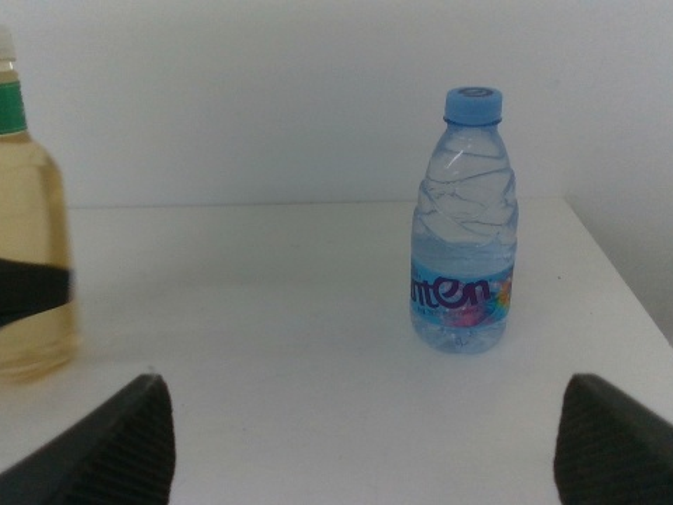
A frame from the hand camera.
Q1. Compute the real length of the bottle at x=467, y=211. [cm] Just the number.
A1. 16.6

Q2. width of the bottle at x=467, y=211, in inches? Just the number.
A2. 2.4

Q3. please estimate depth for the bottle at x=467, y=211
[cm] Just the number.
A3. 36.5

